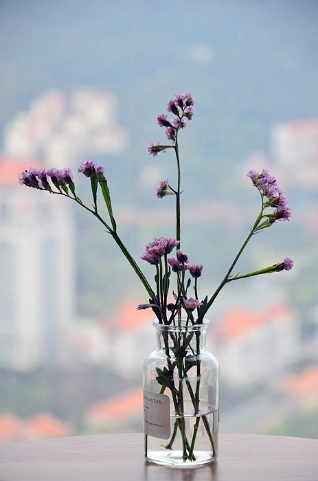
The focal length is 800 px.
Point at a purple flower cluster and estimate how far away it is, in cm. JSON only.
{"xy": [175, 121], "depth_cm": 79.7}
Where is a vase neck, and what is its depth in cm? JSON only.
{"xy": [180, 338], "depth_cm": 75.7}
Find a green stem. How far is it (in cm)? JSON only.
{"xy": [178, 194], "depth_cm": 77.4}
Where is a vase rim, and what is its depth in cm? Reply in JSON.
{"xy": [183, 326], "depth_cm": 75.1}
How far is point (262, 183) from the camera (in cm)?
74.4
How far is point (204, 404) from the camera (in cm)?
76.2
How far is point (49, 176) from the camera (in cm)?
75.8
